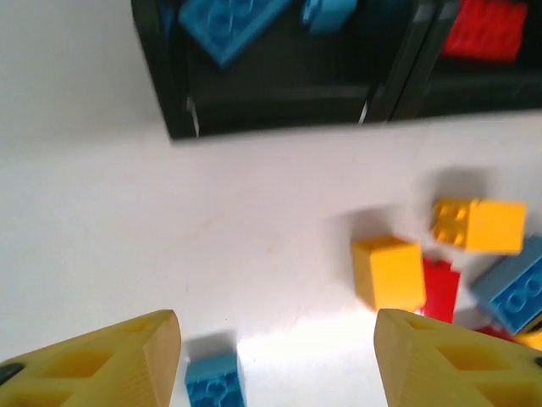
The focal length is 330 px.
What is the range offset of point (235, 330) behind point (409, 110) (cm)?
3.6
Along the viewing direction, how far away is the small blue lego at (212, 381) (cm)?
19.7
Quick one: point (438, 93) nearer the lens than point (363, 274)?
yes
